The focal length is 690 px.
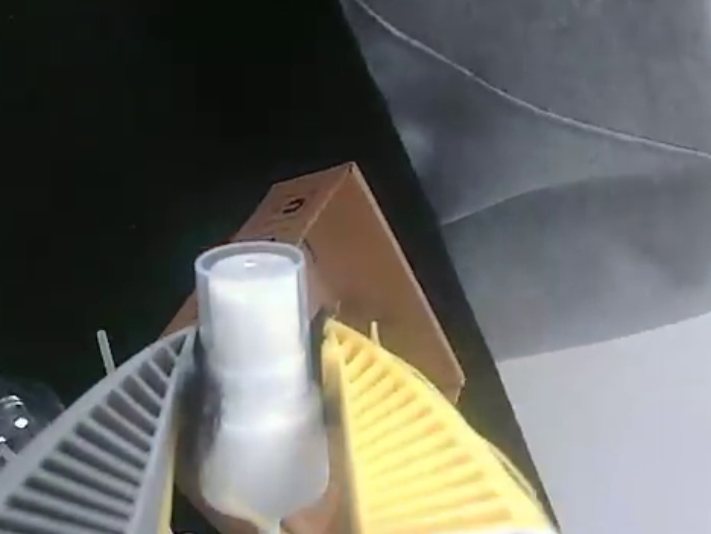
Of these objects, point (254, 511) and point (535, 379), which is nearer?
point (254, 511)

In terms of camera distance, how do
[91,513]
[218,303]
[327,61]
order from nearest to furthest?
[91,513], [218,303], [327,61]

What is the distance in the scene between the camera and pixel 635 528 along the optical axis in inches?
28.63

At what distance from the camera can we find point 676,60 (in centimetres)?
34.0

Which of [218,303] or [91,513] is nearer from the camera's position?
[91,513]

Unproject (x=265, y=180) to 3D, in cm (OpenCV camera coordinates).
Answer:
(-4.7, -4.5, 35.3)

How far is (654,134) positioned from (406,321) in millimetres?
164

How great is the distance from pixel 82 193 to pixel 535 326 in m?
0.382

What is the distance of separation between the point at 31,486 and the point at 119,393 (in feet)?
0.068

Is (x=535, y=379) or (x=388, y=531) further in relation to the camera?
(x=535, y=379)

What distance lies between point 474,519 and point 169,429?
4.5 centimetres

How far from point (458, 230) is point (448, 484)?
0.430m

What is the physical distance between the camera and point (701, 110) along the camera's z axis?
1.178ft

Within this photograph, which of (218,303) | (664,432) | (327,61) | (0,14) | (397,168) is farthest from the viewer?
(664,432)

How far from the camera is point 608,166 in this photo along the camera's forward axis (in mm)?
410

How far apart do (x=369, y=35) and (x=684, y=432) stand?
514 millimetres

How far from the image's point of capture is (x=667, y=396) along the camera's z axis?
0.714 metres

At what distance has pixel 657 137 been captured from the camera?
38.2cm

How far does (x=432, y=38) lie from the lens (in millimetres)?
407

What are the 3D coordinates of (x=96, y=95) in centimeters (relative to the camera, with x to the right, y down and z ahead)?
(-10.5, -7.0, 27.4)

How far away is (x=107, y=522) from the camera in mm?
82

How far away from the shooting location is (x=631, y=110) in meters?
0.372

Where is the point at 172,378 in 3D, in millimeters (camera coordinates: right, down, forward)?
(-30, 18, 112)
